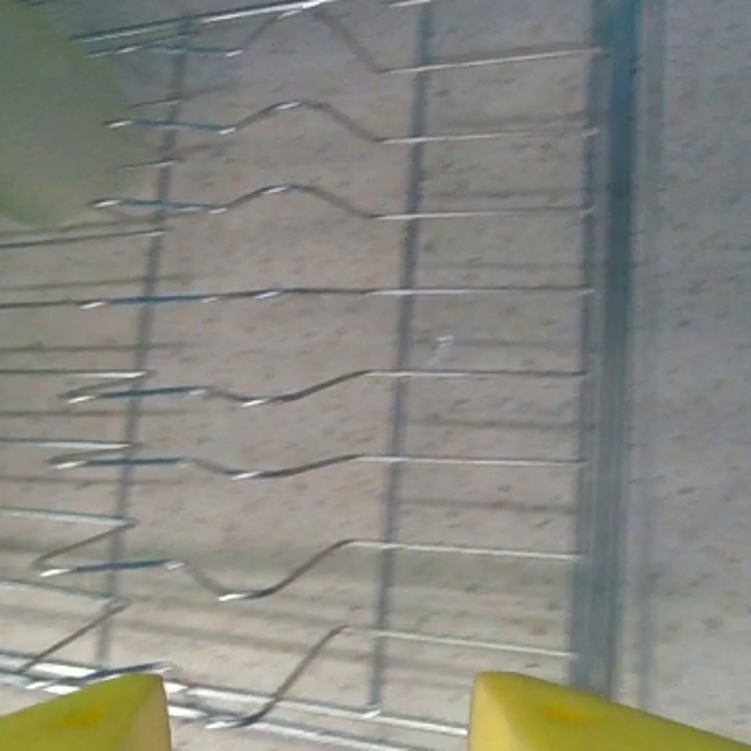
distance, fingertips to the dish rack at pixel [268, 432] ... 0.244 meters
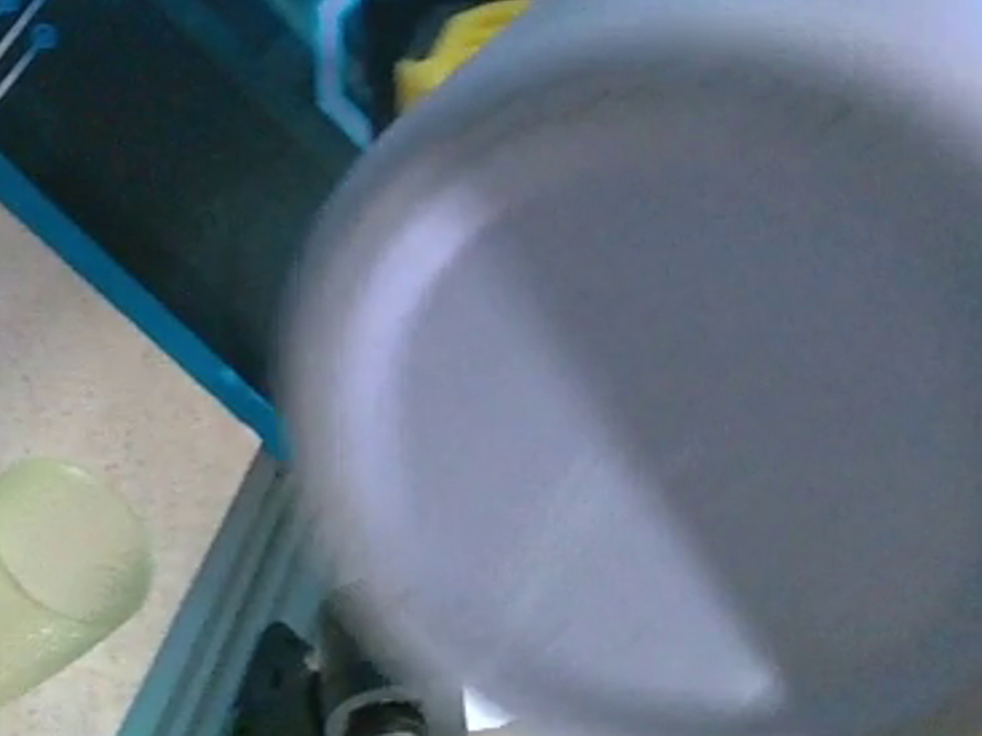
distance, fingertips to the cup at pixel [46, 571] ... 0.343 meters
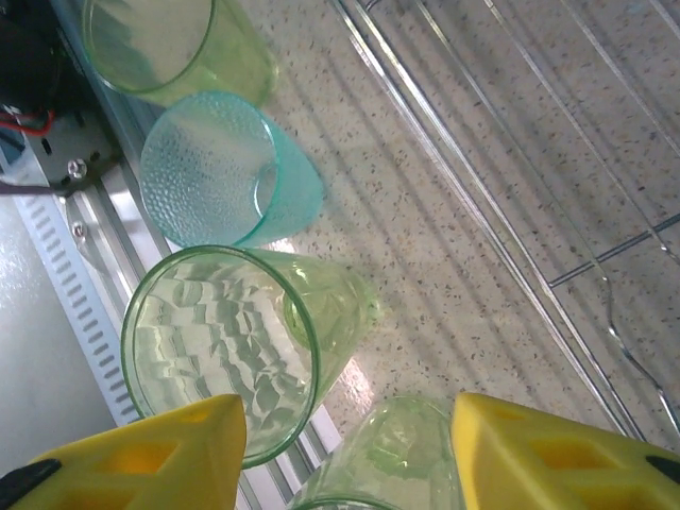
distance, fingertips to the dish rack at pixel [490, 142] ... 0.211 meters
